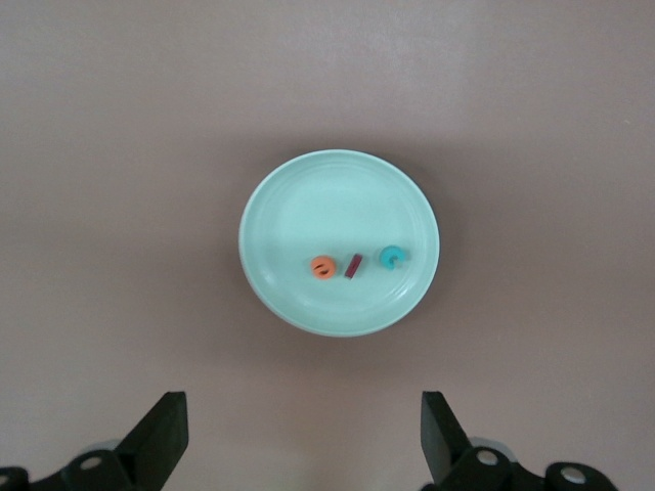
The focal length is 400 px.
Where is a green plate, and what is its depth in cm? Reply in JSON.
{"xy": [335, 204], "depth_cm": 40.0}
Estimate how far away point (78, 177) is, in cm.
41.6
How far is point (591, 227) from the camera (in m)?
0.39
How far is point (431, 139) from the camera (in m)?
0.37
